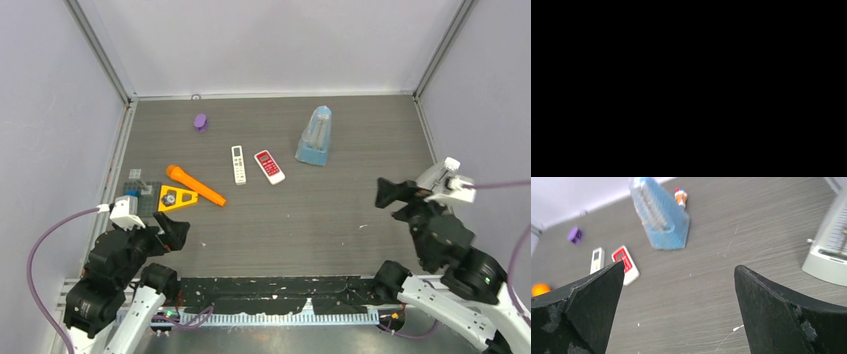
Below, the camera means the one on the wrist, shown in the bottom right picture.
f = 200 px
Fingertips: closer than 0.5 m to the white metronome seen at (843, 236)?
Yes
